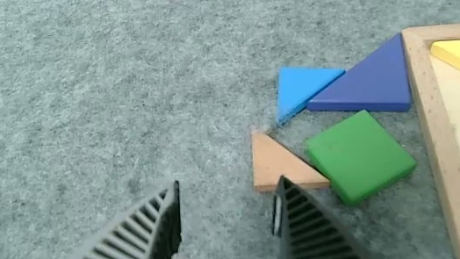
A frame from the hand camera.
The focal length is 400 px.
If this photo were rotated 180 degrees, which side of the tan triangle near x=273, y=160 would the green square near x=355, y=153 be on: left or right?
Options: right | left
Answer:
left
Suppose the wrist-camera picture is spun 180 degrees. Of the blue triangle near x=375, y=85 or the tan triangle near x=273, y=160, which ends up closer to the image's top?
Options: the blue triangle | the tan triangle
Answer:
the tan triangle
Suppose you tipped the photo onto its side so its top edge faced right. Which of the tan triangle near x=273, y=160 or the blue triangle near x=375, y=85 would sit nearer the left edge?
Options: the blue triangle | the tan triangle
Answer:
the tan triangle
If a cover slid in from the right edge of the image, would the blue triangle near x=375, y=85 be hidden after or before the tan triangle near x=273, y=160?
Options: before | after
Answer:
before
